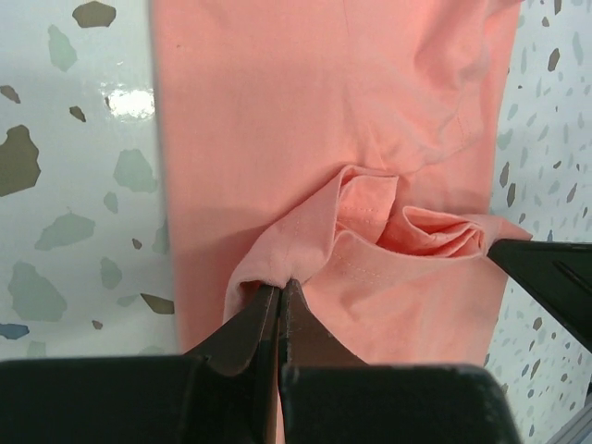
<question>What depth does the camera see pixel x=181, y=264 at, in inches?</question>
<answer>6 in.</answer>
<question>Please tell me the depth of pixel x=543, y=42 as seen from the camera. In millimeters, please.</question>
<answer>276 mm.</answer>
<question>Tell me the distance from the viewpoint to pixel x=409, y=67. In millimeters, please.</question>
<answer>198 mm.</answer>
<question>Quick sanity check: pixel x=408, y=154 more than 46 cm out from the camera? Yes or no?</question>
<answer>No.</answer>
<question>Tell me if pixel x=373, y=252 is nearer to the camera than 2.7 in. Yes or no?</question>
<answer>No.</answer>
